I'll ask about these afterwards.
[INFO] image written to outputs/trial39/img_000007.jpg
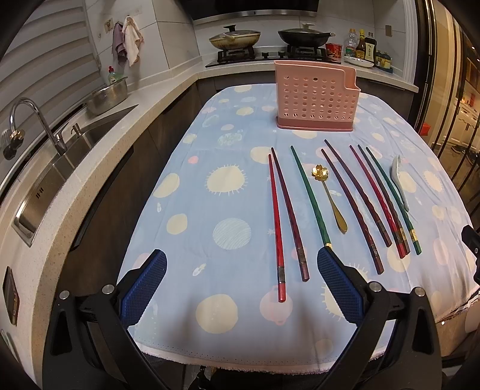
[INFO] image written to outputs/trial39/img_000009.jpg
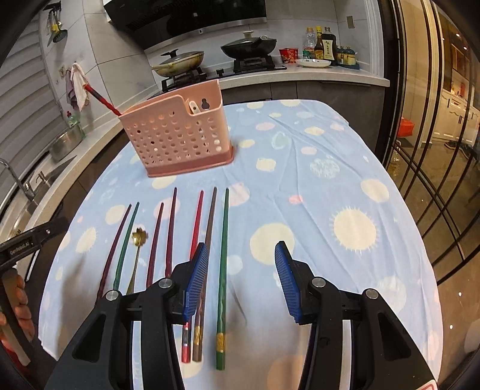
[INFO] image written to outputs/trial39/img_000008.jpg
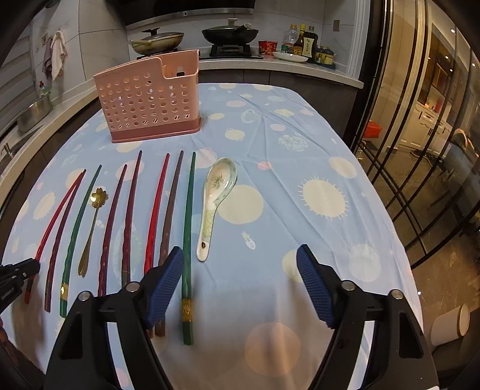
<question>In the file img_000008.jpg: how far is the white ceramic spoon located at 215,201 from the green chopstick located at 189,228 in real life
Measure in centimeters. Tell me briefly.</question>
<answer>roughly 4.3 cm</answer>
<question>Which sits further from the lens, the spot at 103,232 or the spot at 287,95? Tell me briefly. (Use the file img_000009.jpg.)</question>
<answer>The spot at 287,95 is the more distant one.</answer>
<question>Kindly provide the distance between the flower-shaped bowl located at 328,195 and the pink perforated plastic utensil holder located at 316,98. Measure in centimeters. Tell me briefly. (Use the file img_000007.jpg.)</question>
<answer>Around 20.7 cm, point to point.</answer>
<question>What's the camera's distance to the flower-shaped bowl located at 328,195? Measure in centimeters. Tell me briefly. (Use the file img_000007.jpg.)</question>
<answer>25.0 cm, roughly.</answer>
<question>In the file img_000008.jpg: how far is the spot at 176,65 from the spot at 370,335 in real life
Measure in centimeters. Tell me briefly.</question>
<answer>Looks like 46.1 cm.</answer>
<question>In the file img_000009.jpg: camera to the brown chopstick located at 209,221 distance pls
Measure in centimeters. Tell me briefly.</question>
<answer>24.6 cm.</answer>
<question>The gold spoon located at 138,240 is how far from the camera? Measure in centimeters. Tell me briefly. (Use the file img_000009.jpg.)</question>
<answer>Looks like 23.7 cm.</answer>
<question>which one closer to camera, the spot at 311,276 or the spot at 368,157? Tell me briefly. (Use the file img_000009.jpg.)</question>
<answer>The spot at 311,276 is the nearer one.</answer>
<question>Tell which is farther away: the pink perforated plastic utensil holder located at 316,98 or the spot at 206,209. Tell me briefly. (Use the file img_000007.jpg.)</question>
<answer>The pink perforated plastic utensil holder located at 316,98.</answer>
